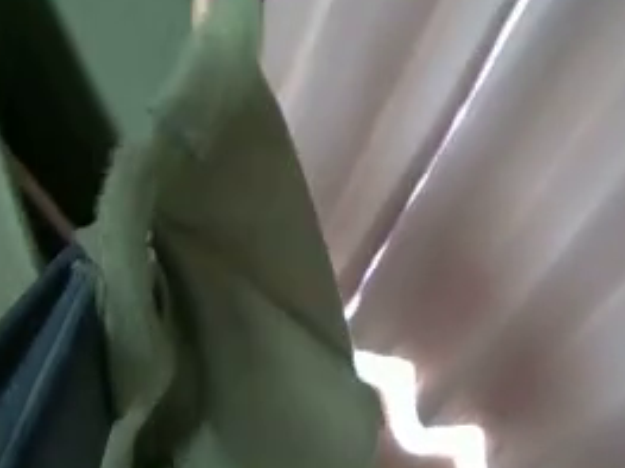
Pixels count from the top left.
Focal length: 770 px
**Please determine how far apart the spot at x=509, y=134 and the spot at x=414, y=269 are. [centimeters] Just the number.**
29.3

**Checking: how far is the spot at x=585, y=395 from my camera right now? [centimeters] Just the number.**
98.7

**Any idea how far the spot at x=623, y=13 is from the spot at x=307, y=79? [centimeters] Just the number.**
46.0

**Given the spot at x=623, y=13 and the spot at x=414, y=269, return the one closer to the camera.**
spot at x=623, y=13

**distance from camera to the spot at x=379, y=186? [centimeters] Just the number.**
107.2

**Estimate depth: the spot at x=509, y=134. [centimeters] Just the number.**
87.9

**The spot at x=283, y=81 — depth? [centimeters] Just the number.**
109.9

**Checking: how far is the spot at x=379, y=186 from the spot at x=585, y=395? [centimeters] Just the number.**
39.7

